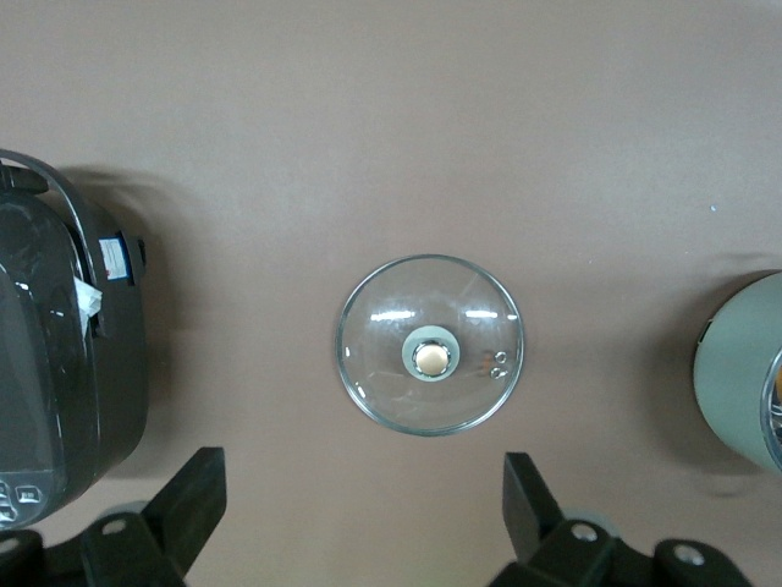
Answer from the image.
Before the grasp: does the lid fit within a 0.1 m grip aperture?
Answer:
No
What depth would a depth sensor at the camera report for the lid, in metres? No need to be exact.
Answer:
0.55
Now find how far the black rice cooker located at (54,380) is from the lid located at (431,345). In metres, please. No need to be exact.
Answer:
0.39
